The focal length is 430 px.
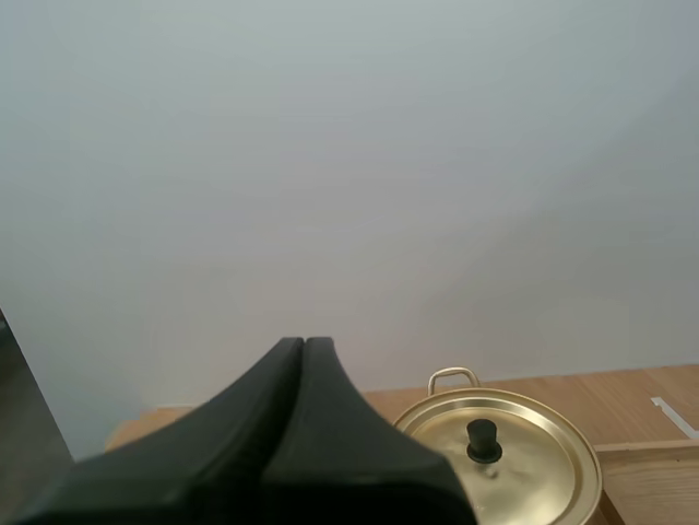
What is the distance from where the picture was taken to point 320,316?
52.9 cm

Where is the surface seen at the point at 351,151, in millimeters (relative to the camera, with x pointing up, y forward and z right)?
(120, 464, -7)

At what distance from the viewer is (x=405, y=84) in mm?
441

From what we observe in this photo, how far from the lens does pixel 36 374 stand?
562 mm

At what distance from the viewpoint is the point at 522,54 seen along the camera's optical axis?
0.43 metres

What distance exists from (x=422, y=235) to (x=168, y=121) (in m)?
0.31

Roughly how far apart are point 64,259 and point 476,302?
50.2cm

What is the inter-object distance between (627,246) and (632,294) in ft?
0.21

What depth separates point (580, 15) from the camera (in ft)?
1.37

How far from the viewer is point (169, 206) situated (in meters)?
0.49

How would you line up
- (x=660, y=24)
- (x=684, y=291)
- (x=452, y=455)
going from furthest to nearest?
1. (x=684, y=291)
2. (x=660, y=24)
3. (x=452, y=455)

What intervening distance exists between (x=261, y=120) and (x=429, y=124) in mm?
180

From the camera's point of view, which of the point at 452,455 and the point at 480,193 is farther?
the point at 480,193

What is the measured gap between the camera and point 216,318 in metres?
0.53

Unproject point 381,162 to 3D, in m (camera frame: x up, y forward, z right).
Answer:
(0.109, 0.467, 0.027)

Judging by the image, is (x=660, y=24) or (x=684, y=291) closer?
(x=660, y=24)

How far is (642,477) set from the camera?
381 mm

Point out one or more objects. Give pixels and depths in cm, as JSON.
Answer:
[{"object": "lid", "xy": [524, 461], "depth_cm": 33.5}]
